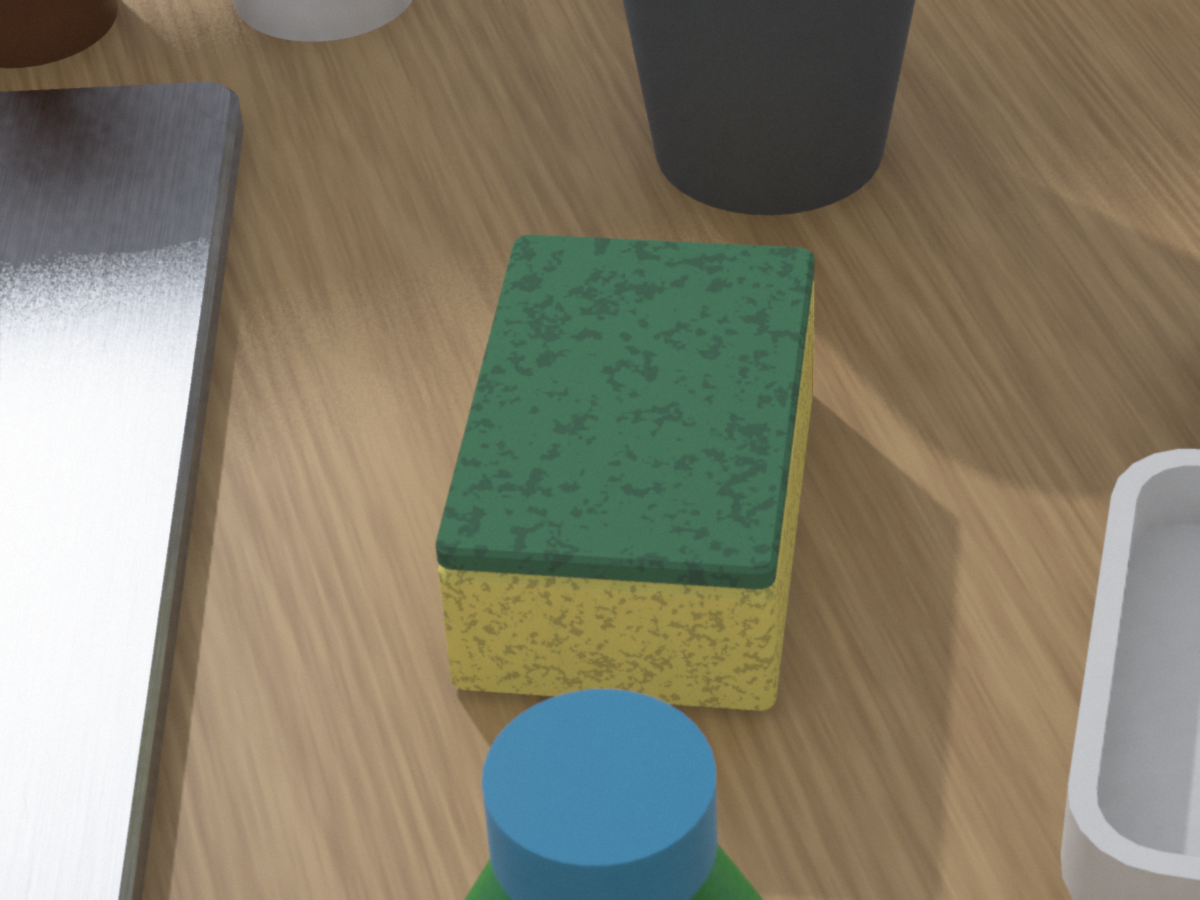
How far away from the viewer does the sponge seen at column 632, row 472 sit? -> 53.0 centimeters
How far away from the viewer does the surface at column 862, row 213 sit? -> 65.5 centimeters
How far away from the viewer does the surface at column 65, row 18 sit? -> 71.3 centimeters
How far away from the viewer does the surface at column 1137, row 47 sit? -> 70.3 centimeters
